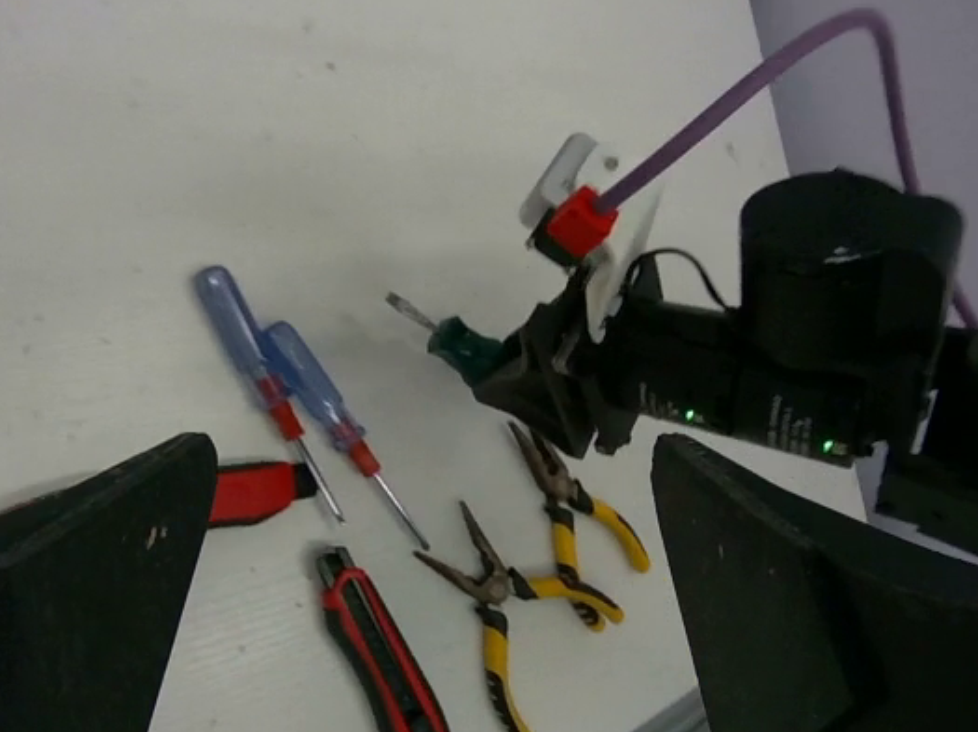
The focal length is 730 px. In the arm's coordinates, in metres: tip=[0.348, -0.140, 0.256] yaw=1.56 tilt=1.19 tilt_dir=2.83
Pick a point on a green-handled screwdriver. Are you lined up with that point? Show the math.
Green-handled screwdriver: at (457, 343)
Going straight down, the gripper lands at: (142, 490)
Offset right in the image ≈ 0.145 m
Offset up in the image ≈ 0.082 m
Image right, in the arm's axes = (cos(yaw), sin(yaw)) = (cos(1.56), sin(1.56)) = (0.011, 1.000)
Image up, in the arm's axes = (-sin(yaw), cos(yaw)) = (-1.000, 0.011)
Move = offset right × image right + offset up × image up = 0.145 × (0.011, 1.000) + 0.082 × (-1.000, 0.011) = (-0.080, 0.146) m
Goal = tip + move = (0.348, -0.140) + (-0.080, 0.146) = (0.268, 0.006) m
Distance to move = √((-0.080)² + 0.146²) = 0.166 m
Lined up (within 0.02 m)? 0.166 ≥ 0.02, so no
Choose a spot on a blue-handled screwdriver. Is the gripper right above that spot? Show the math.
Blue-handled screwdriver: at (291, 358)
Going straight down, the gripper lands at: (142, 490)
Offset right in the image ≈ 0.067 m
Offset up in the image ≈ 0.073 m
Image right, in the arm's axes = (cos(yaw), sin(yaw)) = (cos(1.56), sin(1.56)) = (0.011, 1.000)
Image up, in the arm's axes = (-sin(yaw), cos(yaw)) = (-1.000, 0.011)
Move = offset right × image right + offset up × image up = 0.067 × (0.011, 1.000) + 0.073 × (-1.000, 0.011) = (-0.072, 0.068) m
Goal = tip + move = (0.348, -0.140) + (-0.072, 0.068) = (0.276, -0.072) m
Distance to move = √((-0.072)² + 0.068²) = 0.099 m
Lined up (within 0.02 m)? 0.099 ≥ 0.02, so no
